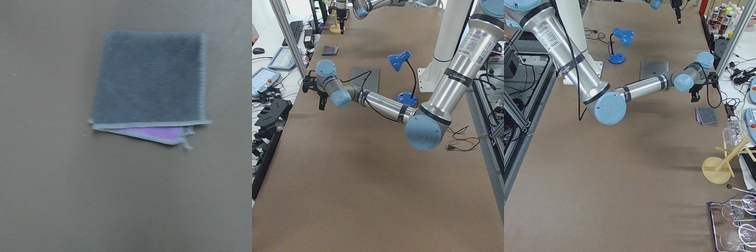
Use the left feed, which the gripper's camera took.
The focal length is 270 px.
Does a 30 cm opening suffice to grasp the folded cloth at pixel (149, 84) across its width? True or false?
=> true
